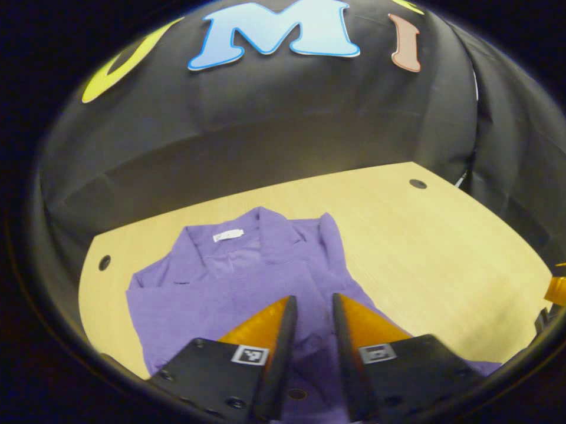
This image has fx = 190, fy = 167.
the light wood-grain worktop seen at <435, 247> depth (from camera) - 0.258 m
the point at <341, 139> depth (from camera) - 0.477 m
the point at <278, 103> depth (from camera) - 0.383 m
the point at <288, 159> depth (from camera) - 0.488 m
the point at <455, 239> depth (from camera) - 0.260 m
the point at <256, 189> depth (from camera) - 0.491 m
the point at <378, 278> ↔ the light wood-grain worktop seen at <435, 247> distance - 0.147 m
lens-to-point at <347, 165> distance - 0.541 m
